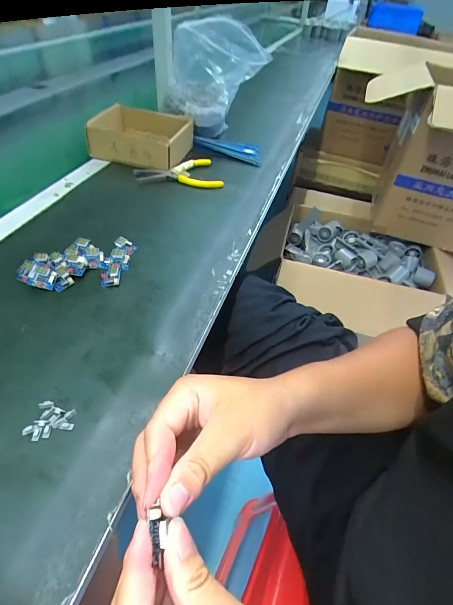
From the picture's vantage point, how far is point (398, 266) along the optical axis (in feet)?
3.624

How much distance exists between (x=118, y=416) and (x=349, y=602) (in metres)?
0.238

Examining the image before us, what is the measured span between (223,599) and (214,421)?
0.092 meters

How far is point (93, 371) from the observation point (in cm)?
32.7

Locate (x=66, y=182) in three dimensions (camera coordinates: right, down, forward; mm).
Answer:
(-276, -207, 578)

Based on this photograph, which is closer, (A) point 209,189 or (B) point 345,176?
(A) point 209,189

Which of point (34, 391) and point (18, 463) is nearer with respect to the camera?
point (18, 463)

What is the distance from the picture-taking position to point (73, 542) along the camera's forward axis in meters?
0.236

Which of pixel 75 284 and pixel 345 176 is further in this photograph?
pixel 345 176

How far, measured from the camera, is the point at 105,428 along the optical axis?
0.958 feet

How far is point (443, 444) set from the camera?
265mm

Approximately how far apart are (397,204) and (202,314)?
89.9 centimetres

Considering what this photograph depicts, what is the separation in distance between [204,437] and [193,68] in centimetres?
70.5

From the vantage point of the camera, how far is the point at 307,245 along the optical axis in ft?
4.230

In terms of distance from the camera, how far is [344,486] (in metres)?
0.385

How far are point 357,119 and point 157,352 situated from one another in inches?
61.98

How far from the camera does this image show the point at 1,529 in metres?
0.238

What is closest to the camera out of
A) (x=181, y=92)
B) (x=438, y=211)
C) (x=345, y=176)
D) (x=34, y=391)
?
(x=34, y=391)

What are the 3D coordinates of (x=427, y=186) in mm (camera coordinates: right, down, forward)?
(595, -344, 993)

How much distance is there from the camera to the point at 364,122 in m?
1.479

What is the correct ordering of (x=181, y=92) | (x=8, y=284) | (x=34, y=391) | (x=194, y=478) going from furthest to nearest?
(x=181, y=92)
(x=8, y=284)
(x=34, y=391)
(x=194, y=478)

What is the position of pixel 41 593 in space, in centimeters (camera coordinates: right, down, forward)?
(-11.9, 18.7, 21.6)

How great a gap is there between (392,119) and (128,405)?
60.91 inches
